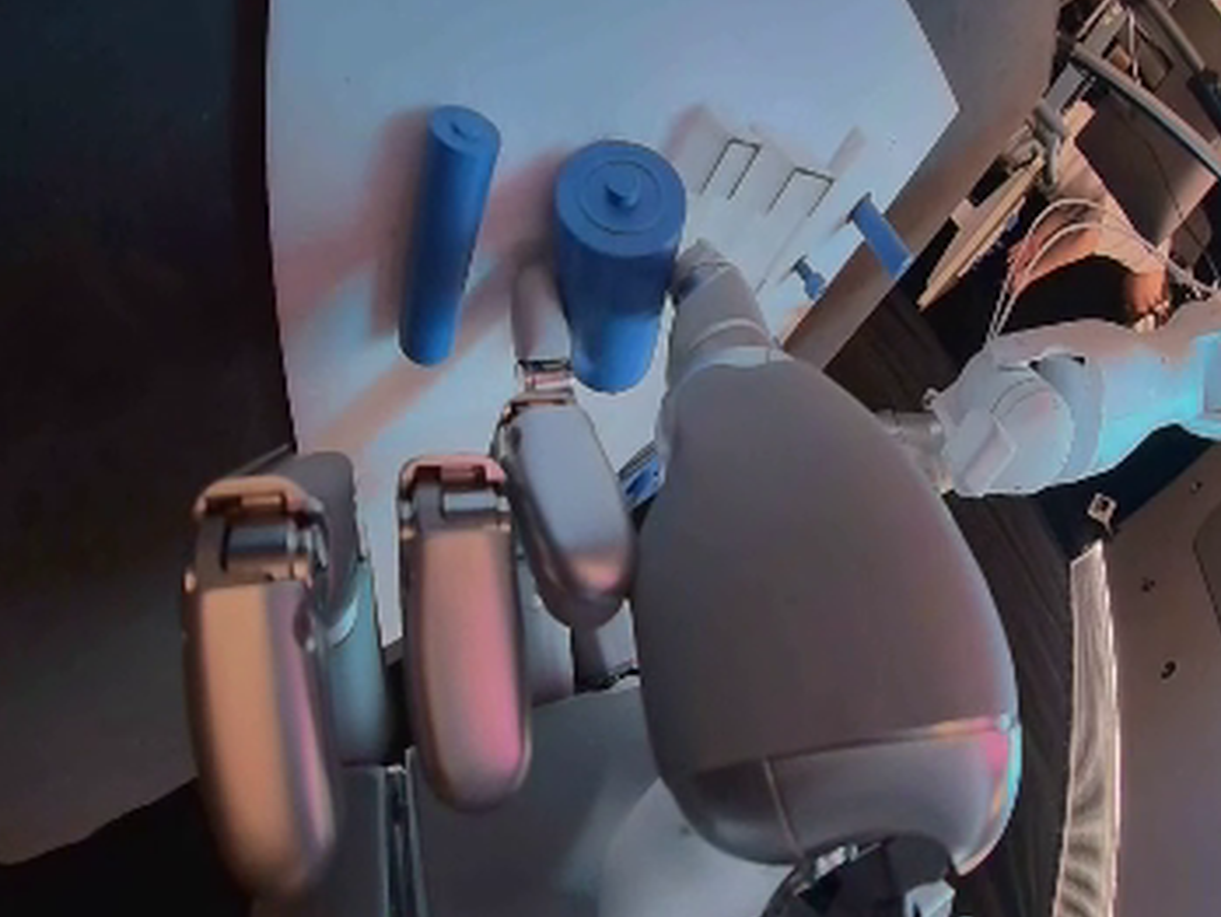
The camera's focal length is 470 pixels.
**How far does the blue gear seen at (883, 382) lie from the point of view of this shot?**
This photo doesn't show any blue gear.

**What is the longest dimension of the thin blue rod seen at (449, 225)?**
roughly 2.0 in

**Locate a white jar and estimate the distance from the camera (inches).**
I don't see the white jar anywhere in the frame.

